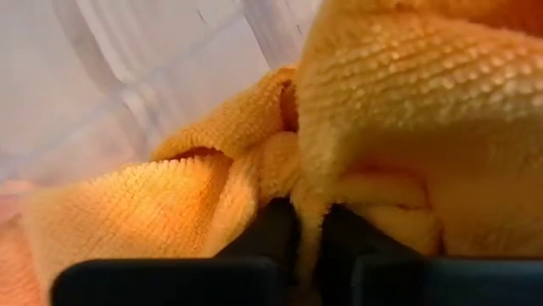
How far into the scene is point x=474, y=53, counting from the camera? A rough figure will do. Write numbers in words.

sixty-five millimetres

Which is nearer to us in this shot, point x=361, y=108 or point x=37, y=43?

point x=361, y=108

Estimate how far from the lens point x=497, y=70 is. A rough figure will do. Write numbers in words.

sixty-four millimetres

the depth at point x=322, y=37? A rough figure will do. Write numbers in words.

seventy-nine millimetres

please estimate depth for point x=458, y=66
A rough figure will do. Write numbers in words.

sixty-six millimetres

